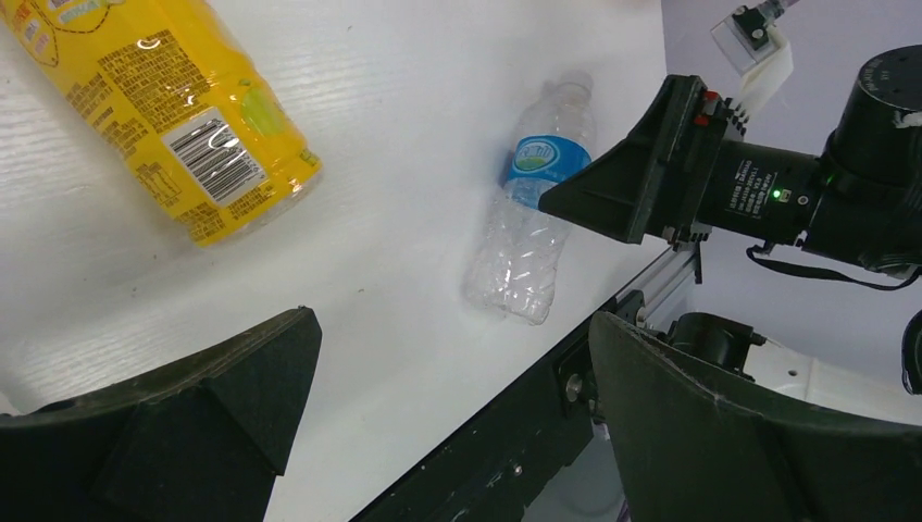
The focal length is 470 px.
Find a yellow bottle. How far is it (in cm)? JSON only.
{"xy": [174, 120], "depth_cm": 17.2}
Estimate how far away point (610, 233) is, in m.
0.299
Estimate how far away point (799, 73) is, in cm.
58.9
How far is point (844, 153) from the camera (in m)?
0.230
